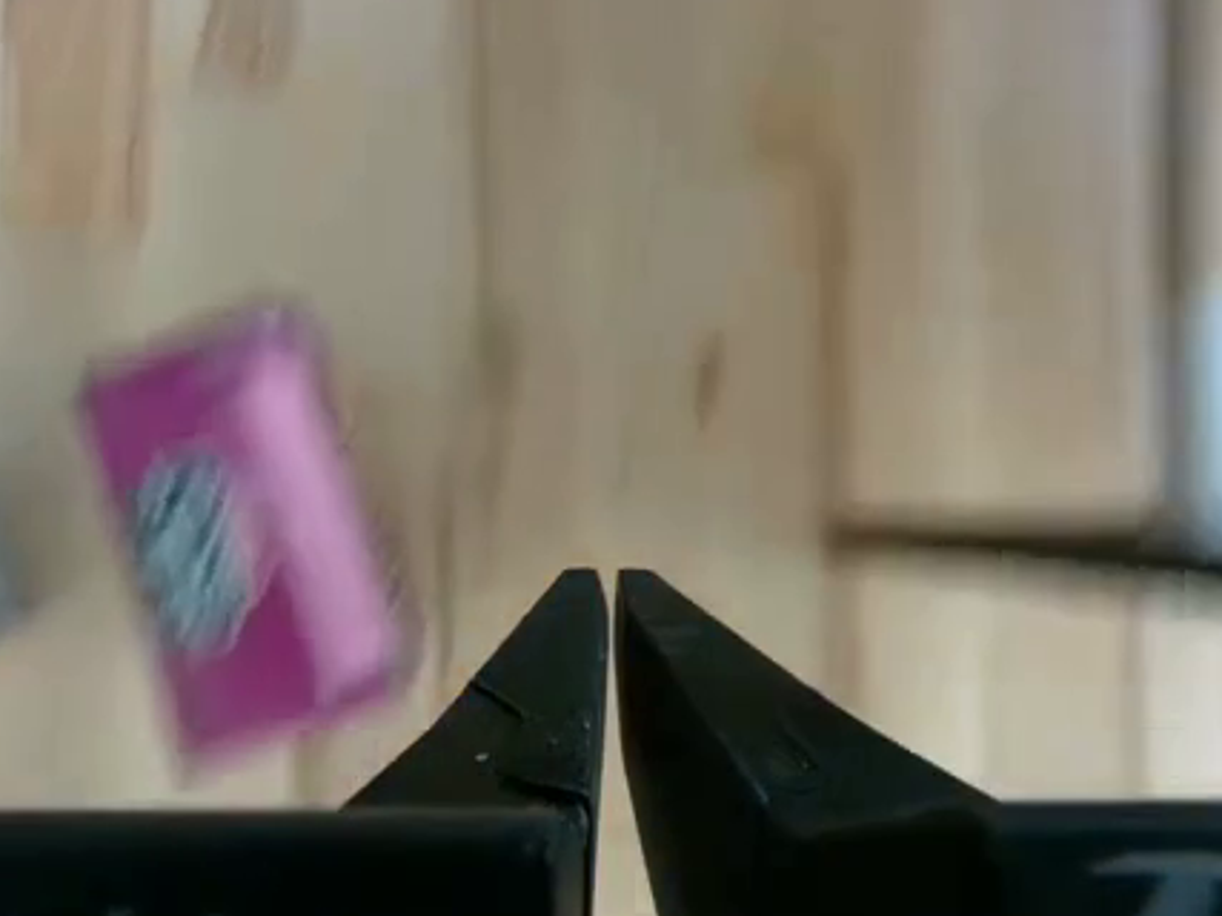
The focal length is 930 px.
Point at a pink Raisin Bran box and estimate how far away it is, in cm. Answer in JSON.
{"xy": [261, 565], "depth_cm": 15.7}
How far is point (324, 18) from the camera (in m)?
0.28
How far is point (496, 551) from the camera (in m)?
0.29
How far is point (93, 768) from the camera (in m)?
0.27
